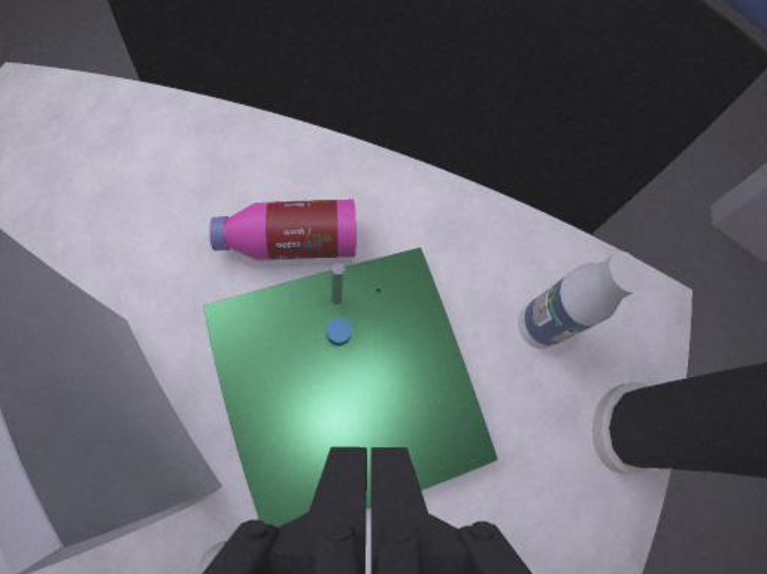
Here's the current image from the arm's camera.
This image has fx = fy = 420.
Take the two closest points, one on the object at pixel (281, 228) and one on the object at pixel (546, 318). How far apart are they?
Around 16.0 centimetres.
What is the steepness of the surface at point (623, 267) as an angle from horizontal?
Around 0 deg.
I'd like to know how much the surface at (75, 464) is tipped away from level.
Around 90 deg.
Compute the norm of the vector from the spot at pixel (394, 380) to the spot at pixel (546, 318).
Around 13.4 centimetres.
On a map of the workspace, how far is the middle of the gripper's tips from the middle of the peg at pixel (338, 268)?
Around 12.0 centimetres.
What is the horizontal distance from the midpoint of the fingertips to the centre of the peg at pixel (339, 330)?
Around 9.0 centimetres.
